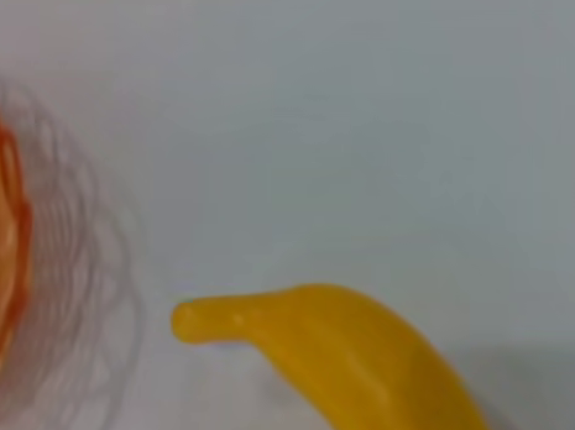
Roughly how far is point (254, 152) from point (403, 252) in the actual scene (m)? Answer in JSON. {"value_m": 0.073}
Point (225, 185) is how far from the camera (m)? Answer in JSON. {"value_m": 0.291}
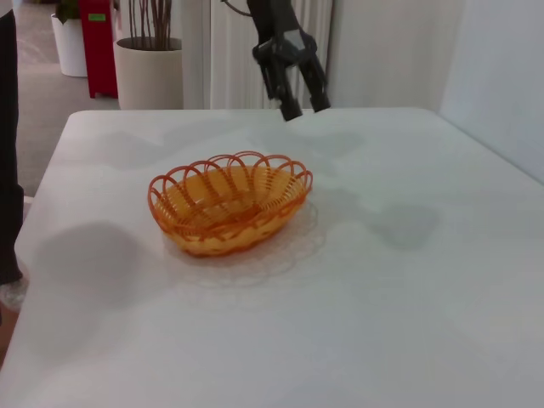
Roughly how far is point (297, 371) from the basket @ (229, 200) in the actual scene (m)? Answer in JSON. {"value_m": 0.232}
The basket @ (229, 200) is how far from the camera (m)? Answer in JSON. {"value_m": 0.534}
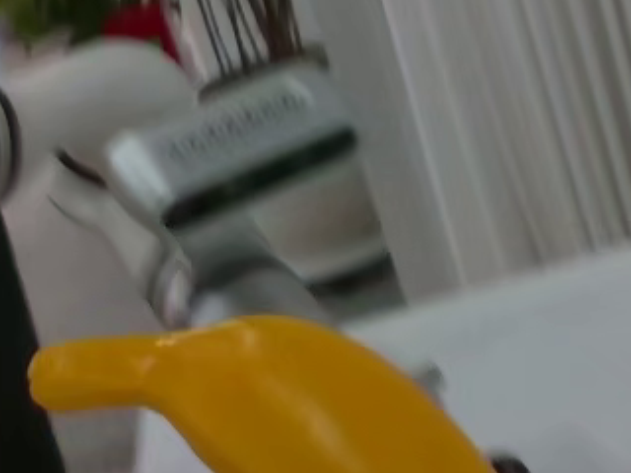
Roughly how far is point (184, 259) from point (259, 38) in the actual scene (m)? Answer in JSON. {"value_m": 2.009}
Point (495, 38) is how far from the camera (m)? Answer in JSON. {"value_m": 1.617}
